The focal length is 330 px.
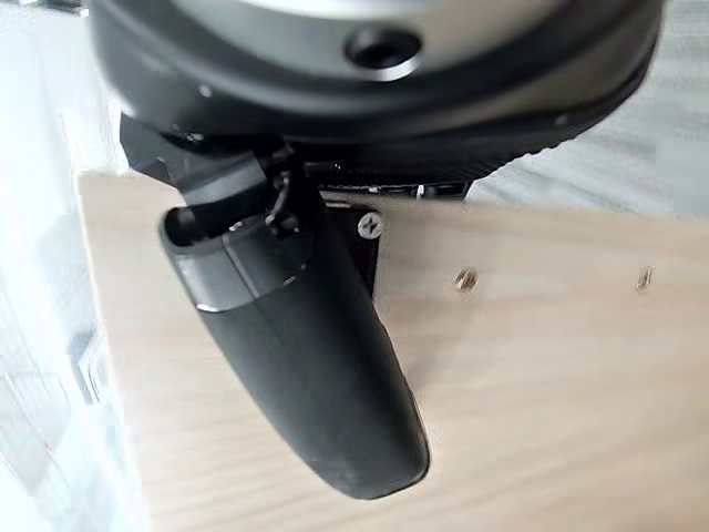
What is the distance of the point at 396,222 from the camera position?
67 millimetres

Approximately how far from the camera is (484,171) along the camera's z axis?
7.0cm

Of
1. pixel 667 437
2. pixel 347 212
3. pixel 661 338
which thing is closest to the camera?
pixel 347 212

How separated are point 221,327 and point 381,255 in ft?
0.112

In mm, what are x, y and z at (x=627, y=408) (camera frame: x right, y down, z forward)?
(87, 42, 106)

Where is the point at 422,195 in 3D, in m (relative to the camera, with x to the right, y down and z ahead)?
(0.015, -0.018, 0.075)

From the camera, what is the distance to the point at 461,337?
8.2cm

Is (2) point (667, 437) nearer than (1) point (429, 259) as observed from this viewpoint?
No

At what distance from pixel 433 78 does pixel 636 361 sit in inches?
4.03

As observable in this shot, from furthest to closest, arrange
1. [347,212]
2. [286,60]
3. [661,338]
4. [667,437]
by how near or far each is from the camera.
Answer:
[667,437], [661,338], [347,212], [286,60]

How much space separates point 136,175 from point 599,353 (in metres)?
0.117

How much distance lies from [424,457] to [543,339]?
1.76 inches

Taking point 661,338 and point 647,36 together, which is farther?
point 661,338

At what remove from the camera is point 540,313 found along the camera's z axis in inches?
3.31

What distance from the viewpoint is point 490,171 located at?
70mm

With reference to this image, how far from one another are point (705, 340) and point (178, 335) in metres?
0.143

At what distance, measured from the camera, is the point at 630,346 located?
94 mm

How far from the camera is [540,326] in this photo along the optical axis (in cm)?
8.6

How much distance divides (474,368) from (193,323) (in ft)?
0.223

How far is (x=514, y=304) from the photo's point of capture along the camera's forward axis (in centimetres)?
8.1

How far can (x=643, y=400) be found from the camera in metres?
0.106

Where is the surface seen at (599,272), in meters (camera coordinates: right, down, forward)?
(0.060, -0.001, 0.081)

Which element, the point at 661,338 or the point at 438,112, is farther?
the point at 661,338
